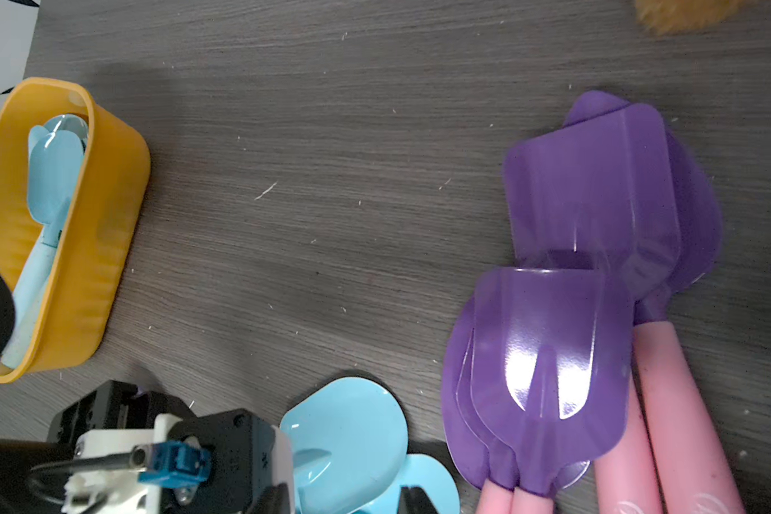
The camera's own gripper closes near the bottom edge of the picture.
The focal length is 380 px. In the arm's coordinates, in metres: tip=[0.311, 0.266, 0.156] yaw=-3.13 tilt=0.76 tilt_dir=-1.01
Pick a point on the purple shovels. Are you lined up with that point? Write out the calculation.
Purple shovels: at (590, 230)
Going straight down, the gripper lands at: (456, 424)
Error right in the image ≈ 0.070 m
Error up in the image ≈ 0.092 m
Image right, in the arm's axes = (cos(yaw), sin(yaw)) = (cos(-3.13), sin(-3.13)) = (-1.000, -0.012)
Image up, in the arm's axes = (-sin(yaw), cos(yaw)) = (0.012, -1.000)
Move = error right · image right + error up · image up = 0.070 · (-1.000, -0.012) + 0.092 · (0.012, -1.000) = (-0.069, -0.093) m
Goal = tip + move = (0.311, 0.266) + (-0.069, -0.093) = (0.242, 0.173) m
Distance to move = √((-0.069)² + (-0.093)²) = 0.116 m
Lined up (within 0.02 m)? 0.116 ≥ 0.02, so no
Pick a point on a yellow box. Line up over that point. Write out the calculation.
Yellow box: at (111, 195)
Going straight down, the gripper lands at: (456, 424)
Error right in the image ≈ -0.272 m
Error up in the image ≈ 0.158 m
Image right, in the arm's axes = (cos(yaw), sin(yaw)) = (cos(-3.13), sin(-3.13)) = (-1.000, -0.012)
Image up, in the arm's axes = (-sin(yaw), cos(yaw)) = (0.012, -1.000)
Move = error right · image right + error up · image up = -0.272 · (-1.000, -0.012) + 0.158 · (0.012, -1.000) = (0.274, -0.155) m
Goal = tip + move = (0.311, 0.266) + (0.274, -0.155) = (0.585, 0.111) m
Distance to move = √(0.274² + (-0.155)²) = 0.315 m
Lined up before moving (within 0.02 m)? 0.315 ≥ 0.02, so no
